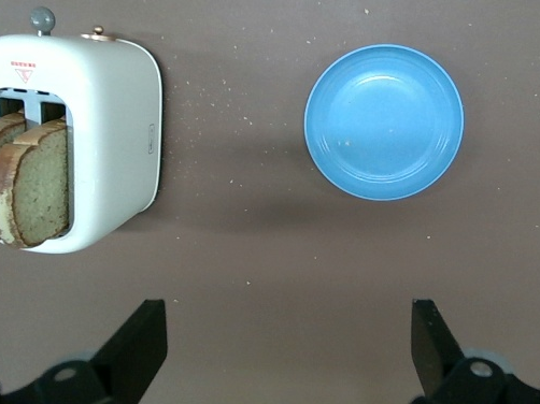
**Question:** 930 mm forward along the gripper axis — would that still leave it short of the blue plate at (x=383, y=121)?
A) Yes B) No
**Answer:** B)

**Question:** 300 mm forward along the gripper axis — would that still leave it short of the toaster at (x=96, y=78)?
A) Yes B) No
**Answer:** B)

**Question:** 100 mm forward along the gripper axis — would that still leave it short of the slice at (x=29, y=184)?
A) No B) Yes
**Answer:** B)

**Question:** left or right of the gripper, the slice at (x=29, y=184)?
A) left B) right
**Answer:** A)

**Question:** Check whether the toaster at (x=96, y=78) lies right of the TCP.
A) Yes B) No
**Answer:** B)

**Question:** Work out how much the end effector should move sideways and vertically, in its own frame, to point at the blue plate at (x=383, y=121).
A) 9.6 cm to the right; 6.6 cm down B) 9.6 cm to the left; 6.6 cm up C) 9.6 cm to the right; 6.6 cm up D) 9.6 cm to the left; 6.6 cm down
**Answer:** C)

